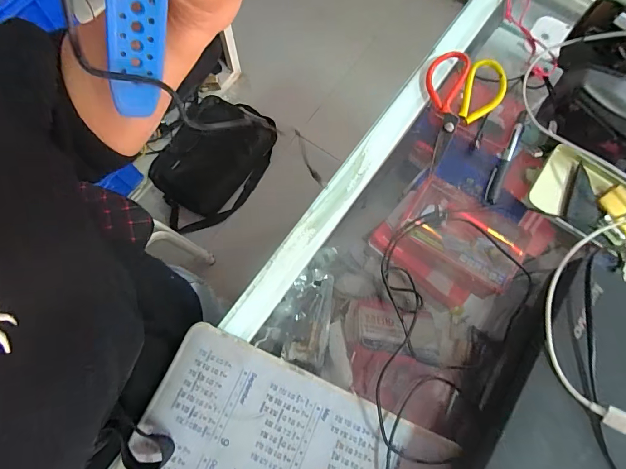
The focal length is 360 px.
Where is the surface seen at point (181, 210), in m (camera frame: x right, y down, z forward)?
(-0.477, -0.087, 1.322)

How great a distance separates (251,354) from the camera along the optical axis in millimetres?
361

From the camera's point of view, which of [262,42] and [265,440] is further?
[262,42]

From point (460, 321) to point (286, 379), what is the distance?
0.441 metres

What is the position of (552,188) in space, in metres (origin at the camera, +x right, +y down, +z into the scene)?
(0.269, -0.052, 0.408)

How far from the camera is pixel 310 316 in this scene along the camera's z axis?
24.22 inches

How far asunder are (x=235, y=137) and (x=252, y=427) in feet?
3.967

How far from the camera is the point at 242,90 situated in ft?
5.167

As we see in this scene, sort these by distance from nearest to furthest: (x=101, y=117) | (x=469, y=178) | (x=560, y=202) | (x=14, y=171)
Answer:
(x=101, y=117)
(x=14, y=171)
(x=560, y=202)
(x=469, y=178)

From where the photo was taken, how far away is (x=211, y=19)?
155 millimetres

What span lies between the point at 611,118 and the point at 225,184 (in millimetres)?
1150

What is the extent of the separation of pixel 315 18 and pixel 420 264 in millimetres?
1814

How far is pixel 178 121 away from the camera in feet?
4.435

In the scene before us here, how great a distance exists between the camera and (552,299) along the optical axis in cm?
32.9

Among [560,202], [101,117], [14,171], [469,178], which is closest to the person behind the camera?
[101,117]

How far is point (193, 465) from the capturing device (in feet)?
1.086

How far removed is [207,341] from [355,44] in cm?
184.0

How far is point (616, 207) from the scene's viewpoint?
403 millimetres

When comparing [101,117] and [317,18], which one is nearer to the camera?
[101,117]

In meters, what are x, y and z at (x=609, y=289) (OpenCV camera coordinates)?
(0.265, 0.049, 0.324)

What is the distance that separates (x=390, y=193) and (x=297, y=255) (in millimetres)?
365

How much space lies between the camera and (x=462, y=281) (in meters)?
0.480

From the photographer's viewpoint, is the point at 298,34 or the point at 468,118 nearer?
the point at 468,118
